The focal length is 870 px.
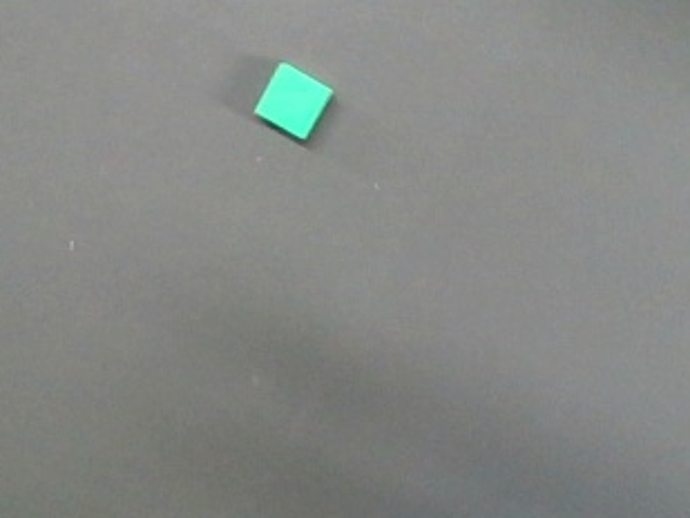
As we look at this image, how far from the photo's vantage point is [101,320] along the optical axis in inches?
23.43

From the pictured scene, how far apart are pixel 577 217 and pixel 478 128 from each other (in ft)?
0.30

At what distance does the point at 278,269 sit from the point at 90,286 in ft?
0.43

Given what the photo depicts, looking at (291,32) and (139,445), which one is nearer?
(291,32)

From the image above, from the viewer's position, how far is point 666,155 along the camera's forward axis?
0.59 meters

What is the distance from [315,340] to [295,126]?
152 mm

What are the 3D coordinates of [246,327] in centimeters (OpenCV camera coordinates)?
(-6.9, 4.8, 60.2)

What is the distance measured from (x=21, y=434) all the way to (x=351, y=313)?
25.6 centimetres

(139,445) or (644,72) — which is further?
(139,445)

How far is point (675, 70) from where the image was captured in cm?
57.7

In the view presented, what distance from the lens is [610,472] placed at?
25.19 inches

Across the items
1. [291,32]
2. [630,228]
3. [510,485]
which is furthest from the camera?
[510,485]

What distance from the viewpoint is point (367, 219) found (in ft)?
1.93

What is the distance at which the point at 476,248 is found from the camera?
1.961 ft

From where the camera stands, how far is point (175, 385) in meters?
0.61

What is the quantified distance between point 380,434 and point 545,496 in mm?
131

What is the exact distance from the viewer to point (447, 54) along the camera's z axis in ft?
1.86

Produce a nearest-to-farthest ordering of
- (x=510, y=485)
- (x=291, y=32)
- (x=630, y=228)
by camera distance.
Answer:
(x=291, y=32)
(x=630, y=228)
(x=510, y=485)

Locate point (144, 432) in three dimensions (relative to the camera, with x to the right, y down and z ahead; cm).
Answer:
(-14.6, 12.5, 61.6)

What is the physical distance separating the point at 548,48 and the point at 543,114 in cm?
4.3

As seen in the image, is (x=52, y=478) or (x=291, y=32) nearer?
(x=291, y=32)

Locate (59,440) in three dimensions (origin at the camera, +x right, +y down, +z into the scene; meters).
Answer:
(-0.208, 0.133, 0.614)

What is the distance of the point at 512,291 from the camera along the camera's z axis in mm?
606
